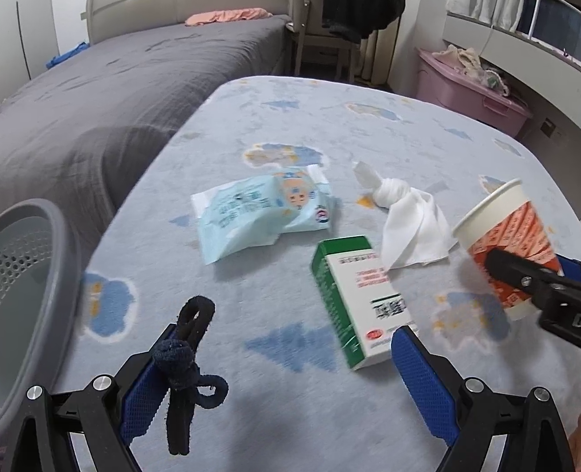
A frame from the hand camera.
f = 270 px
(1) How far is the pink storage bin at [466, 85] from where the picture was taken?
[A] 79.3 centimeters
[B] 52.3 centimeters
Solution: A
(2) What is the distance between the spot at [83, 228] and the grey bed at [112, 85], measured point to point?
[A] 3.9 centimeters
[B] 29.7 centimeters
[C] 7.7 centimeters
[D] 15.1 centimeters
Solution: B
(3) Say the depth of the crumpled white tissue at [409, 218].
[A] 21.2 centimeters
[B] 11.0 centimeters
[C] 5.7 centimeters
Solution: A
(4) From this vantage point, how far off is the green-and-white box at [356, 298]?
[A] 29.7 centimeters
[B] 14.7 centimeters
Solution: B
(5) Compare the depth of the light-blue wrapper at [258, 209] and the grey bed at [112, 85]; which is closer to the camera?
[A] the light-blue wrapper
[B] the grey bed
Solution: A
